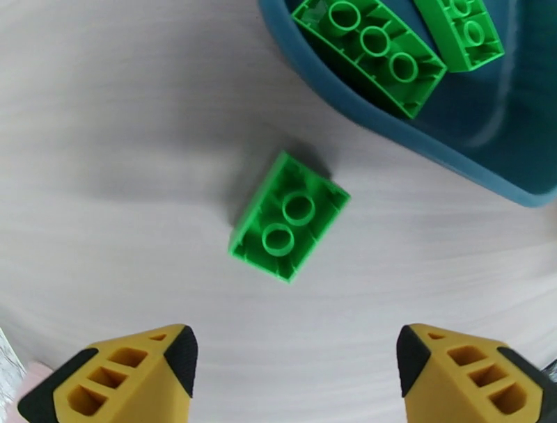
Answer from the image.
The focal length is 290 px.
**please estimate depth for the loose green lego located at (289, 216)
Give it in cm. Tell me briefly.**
The loose green lego located at (289, 216) lies at roughly 11.8cm from the camera.

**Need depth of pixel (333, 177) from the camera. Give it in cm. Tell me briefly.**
Measured from the camera, pixel (333, 177) is 13.8cm away.

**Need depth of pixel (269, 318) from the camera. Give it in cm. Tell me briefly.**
Looking through the camera, pixel (269, 318) is about 15.9cm away.

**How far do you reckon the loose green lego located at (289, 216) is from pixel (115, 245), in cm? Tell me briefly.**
Between the loose green lego located at (289, 216) and pixel (115, 245), the distance is 9.4cm.

